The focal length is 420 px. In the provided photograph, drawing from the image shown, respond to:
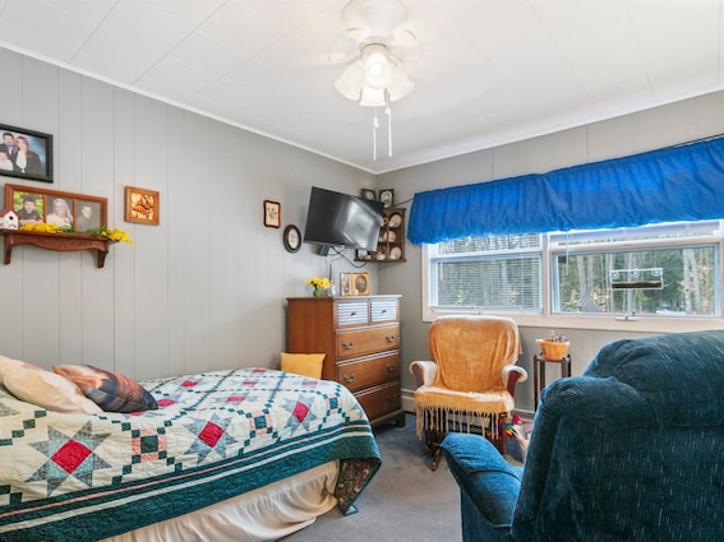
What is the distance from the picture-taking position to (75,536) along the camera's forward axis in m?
1.49

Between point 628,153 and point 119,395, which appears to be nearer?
point 119,395

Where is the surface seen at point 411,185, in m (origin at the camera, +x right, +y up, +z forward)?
(0.53, 0.92, 4.45)

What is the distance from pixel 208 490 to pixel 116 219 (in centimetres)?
179

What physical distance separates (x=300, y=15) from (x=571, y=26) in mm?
1399

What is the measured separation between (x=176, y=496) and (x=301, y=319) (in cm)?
187

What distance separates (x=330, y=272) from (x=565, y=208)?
2.15m

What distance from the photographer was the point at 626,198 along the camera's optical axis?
3.11 meters

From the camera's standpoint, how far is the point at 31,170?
2.32 metres

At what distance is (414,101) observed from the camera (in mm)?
3017

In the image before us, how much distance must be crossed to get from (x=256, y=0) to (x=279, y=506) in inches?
99.2

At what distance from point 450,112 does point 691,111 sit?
1655 mm

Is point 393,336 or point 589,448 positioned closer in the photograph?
point 589,448

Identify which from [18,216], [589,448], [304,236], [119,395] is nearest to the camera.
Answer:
[589,448]

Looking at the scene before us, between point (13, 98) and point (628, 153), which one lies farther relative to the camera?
point (628, 153)

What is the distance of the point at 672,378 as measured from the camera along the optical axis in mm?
791

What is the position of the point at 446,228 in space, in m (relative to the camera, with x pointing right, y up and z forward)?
(0.82, 0.41, 4.06)

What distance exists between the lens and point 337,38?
6.75 feet

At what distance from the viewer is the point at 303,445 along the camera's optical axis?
2278 millimetres

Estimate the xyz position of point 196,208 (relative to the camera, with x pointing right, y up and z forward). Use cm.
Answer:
(-125, 47, 310)

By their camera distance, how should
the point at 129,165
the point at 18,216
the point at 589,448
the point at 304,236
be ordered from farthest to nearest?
the point at 304,236, the point at 129,165, the point at 18,216, the point at 589,448

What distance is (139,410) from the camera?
1932 mm

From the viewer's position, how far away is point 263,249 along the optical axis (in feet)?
11.6
